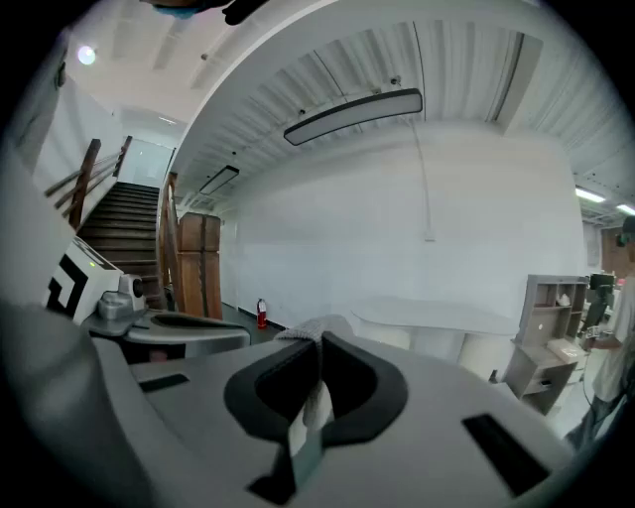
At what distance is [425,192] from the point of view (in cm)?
119.7

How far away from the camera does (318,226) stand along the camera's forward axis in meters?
1.861

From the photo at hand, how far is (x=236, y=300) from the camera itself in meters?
3.017

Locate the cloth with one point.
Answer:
[313,394]

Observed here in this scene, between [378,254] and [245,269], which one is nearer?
[378,254]

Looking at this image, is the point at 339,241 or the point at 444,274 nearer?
the point at 444,274

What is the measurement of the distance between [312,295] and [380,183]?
155.8 centimetres

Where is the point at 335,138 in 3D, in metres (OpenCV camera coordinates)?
(0.247, -1.609, 1.706)

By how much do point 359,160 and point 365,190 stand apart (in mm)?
407

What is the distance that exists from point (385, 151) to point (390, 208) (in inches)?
27.41

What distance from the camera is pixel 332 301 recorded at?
174.4 cm

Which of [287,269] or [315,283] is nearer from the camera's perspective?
[315,283]

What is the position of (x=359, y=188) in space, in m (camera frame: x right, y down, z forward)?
(0.474, -0.782, 1.565)

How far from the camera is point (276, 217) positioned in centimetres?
231.4

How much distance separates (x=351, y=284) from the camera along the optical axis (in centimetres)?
162.0

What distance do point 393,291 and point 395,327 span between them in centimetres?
55.5

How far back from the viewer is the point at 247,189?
2875mm

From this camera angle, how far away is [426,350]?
114.2cm
